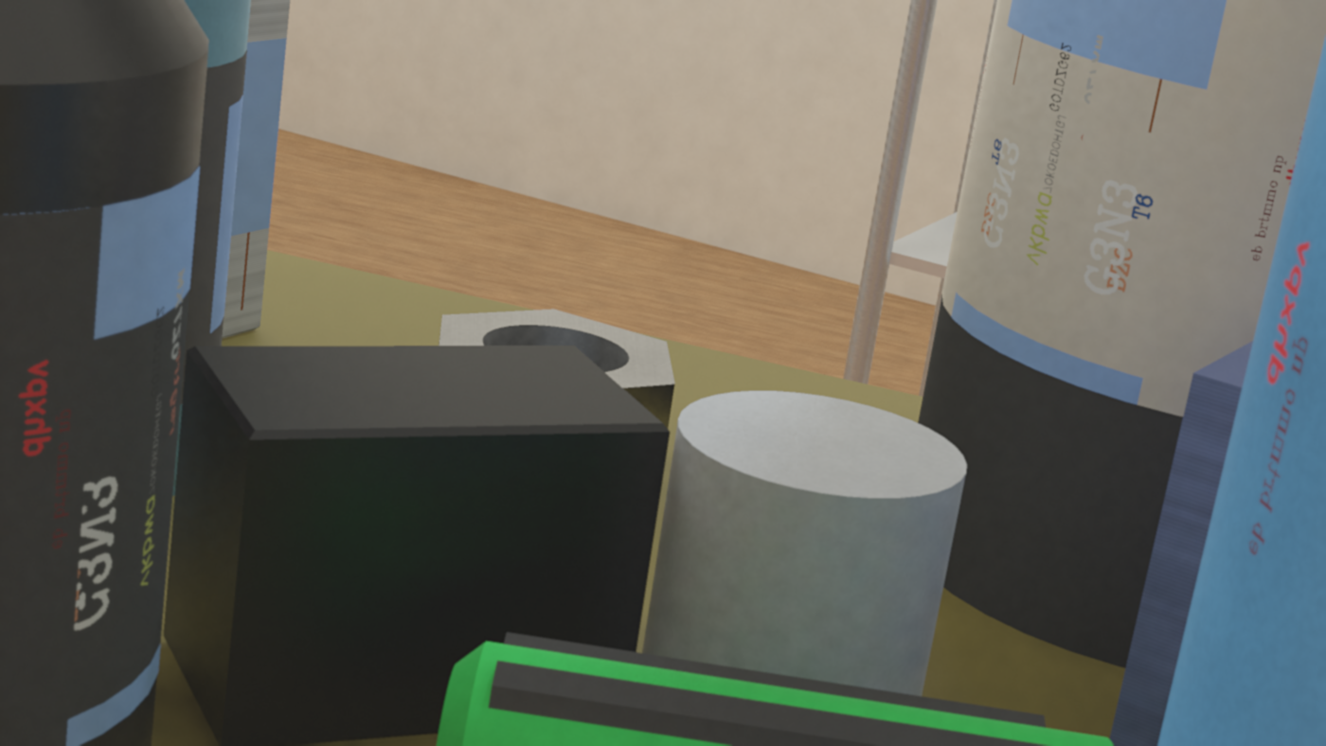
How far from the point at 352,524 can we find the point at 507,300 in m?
3.230

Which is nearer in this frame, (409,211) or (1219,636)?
(1219,636)

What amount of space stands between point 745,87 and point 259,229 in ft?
11.501

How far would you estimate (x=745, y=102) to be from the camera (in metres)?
3.894

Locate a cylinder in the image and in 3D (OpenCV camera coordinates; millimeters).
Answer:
(804, 540), at (17, 20, 272)

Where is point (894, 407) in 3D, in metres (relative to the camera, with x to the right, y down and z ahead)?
(0.045, 0.007, 0.439)

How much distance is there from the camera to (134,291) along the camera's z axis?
22.9 cm

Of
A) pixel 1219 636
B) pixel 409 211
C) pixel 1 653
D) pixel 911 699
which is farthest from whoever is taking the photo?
pixel 409 211

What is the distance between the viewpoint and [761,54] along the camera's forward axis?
12.668 feet

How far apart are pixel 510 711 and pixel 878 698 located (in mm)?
42

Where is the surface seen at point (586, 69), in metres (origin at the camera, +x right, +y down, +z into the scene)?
(-0.135, -0.536, 4.017)

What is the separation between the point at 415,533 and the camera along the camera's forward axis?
0.275 metres

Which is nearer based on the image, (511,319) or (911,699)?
(911,699)

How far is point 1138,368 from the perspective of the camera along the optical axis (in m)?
0.326

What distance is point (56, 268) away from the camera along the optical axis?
0.720ft

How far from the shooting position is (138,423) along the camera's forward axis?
23.6 centimetres

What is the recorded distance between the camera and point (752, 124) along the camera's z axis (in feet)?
12.785

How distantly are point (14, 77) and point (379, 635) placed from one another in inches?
3.68
